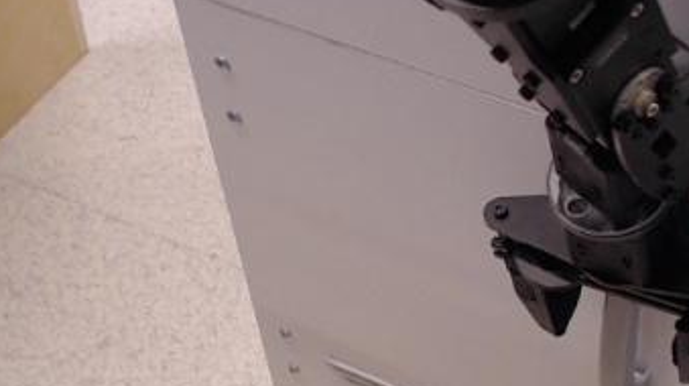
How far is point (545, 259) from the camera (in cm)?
45.0
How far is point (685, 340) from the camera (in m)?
0.434
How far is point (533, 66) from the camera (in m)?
0.292
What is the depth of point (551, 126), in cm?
36.3
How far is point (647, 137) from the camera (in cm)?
33.4
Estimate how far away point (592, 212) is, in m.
0.384
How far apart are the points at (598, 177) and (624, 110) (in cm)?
4.2
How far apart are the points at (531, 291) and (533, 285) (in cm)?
0.7
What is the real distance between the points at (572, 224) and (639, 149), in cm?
5.4
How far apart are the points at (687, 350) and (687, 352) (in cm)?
0.2
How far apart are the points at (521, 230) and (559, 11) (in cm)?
16.0
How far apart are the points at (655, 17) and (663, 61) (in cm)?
1.9
